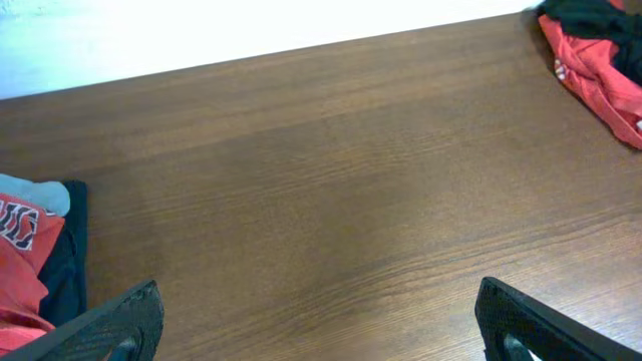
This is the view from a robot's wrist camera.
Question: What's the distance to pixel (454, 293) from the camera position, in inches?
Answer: 15.7 inches

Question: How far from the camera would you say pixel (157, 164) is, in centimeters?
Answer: 44.1 centimeters

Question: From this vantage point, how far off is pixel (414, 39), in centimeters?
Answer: 58.1 centimeters

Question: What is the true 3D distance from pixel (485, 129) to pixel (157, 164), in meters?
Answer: 0.486 meters

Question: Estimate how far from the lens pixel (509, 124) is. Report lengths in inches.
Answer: 20.3 inches

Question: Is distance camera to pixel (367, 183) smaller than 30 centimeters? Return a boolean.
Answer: false

